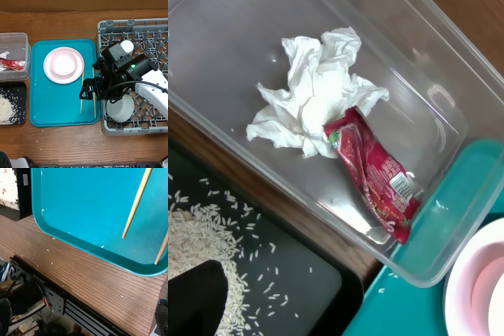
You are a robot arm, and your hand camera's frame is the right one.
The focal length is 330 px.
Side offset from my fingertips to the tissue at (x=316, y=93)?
left 5.6 centimeters
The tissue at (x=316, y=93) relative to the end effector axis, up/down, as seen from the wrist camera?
up 0.5 centimeters
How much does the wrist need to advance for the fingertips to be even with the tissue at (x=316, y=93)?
about 20.0 centimeters
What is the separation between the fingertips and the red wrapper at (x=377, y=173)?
about 21.5 centimeters
